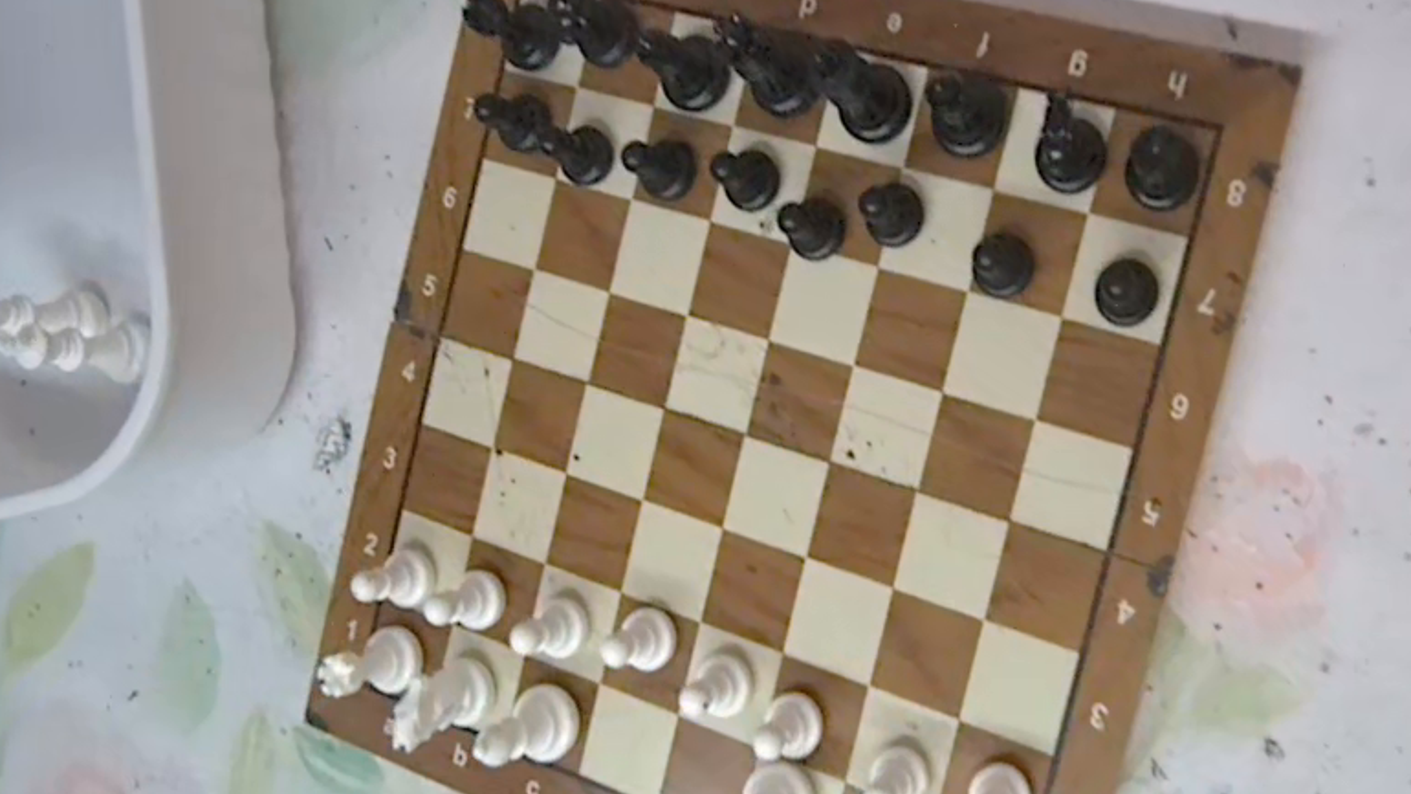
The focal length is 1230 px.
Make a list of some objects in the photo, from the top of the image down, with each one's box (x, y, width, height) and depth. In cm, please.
1. black chess piece: [636, 31, 95, 83]; 33.1 cm
2. black chess piece: [819, 46, 94, 99]; 31.6 cm
3. black chess piece: [925, 72, 87, 89]; 30.7 cm
4. black chess piece: [1034, 94, 73, 100]; 30.2 cm
5. black chess piece: [1123, 123, 79, 90]; 29.0 cm

